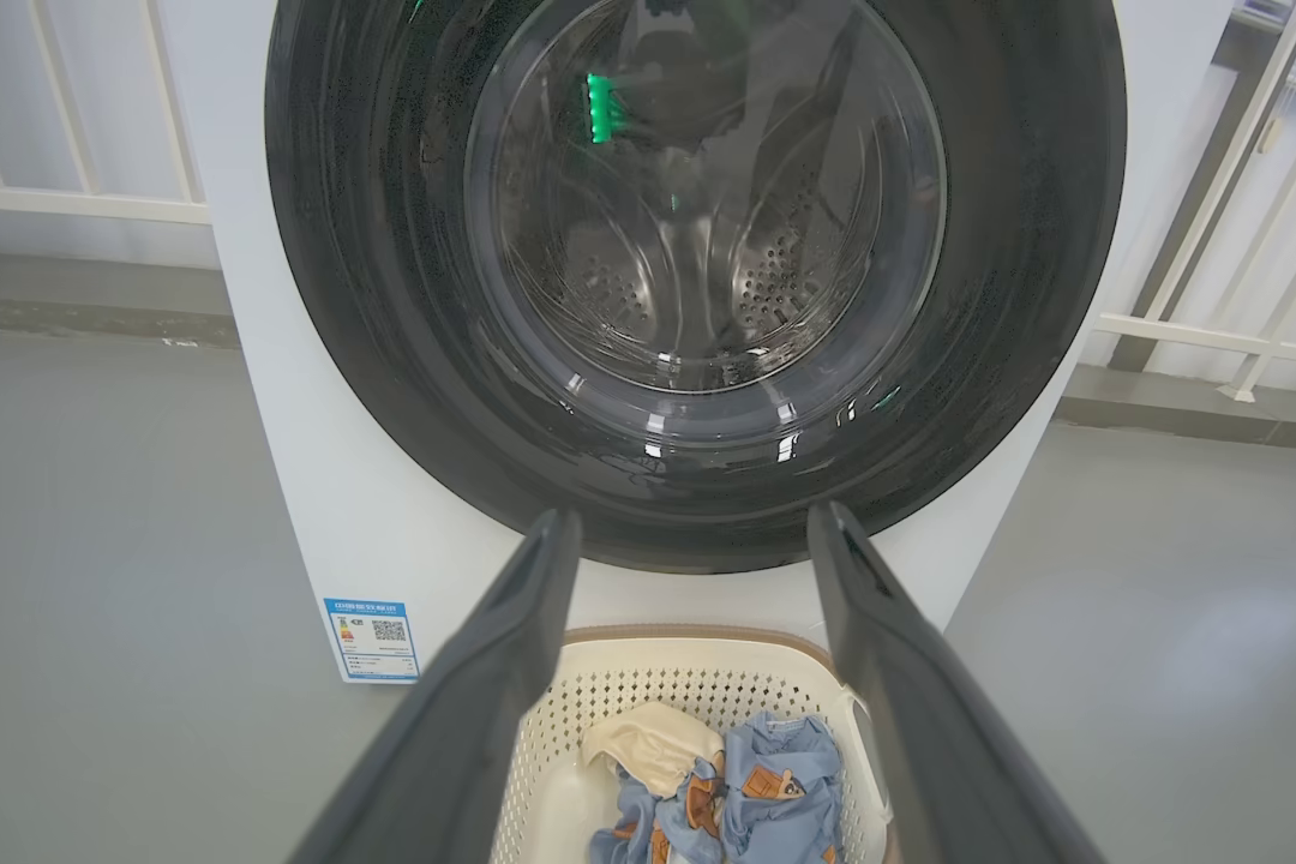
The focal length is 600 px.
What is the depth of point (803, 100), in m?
0.336
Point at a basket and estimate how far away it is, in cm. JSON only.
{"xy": [689, 683], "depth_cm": 49.4}
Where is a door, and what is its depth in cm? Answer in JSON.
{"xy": [1026, 301], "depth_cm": 34.2}
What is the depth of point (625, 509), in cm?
41.1
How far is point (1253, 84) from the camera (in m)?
1.004
